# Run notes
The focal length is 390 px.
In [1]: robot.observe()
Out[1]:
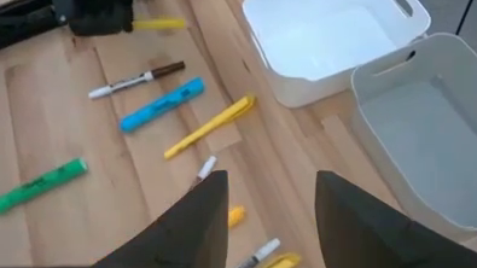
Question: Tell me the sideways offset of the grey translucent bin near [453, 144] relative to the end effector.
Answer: 0.237 m right.

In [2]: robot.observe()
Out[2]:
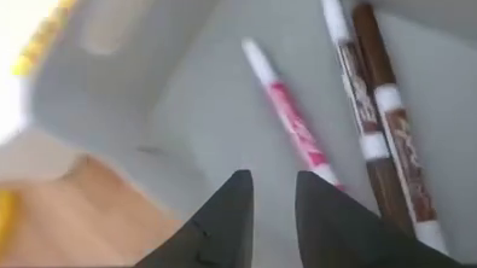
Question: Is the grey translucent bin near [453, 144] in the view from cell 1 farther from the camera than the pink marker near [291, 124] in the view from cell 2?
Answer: Yes.

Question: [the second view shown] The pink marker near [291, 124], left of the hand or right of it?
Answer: Right.

